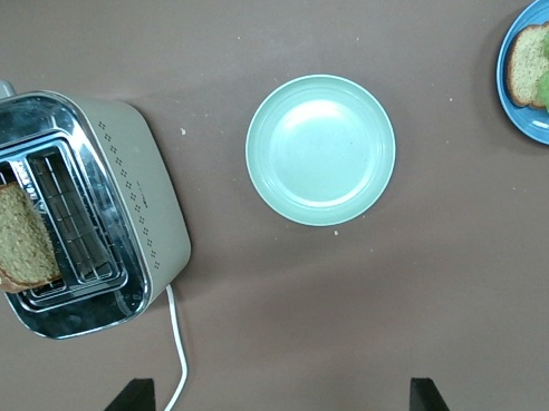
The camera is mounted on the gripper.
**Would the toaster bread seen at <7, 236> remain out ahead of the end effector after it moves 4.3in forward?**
Yes.

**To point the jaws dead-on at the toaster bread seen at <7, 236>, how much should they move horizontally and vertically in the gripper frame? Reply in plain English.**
The gripper should go 11.1in left and 1.1in up.

